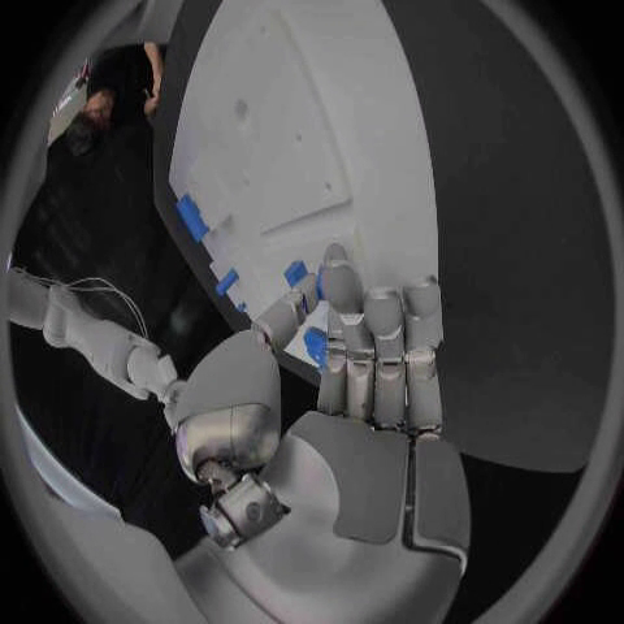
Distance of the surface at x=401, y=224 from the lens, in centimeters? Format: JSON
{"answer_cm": 9}
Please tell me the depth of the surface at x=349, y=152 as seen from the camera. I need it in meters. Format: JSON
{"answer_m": 0.09}
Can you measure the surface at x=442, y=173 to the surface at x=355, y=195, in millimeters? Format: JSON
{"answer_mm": 54}
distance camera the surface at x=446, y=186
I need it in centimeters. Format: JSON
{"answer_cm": 7}
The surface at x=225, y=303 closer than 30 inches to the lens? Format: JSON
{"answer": true}
